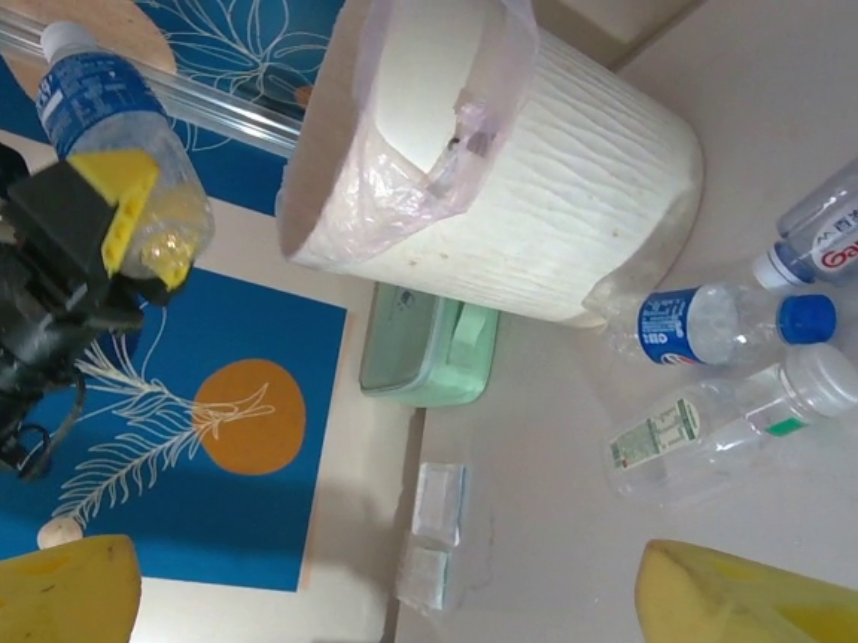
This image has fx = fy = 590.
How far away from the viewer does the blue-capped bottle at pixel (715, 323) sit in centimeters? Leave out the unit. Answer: 39.1
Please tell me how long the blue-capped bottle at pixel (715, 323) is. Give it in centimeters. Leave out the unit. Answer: 15.0
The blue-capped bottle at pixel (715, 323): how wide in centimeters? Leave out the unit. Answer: 5.6
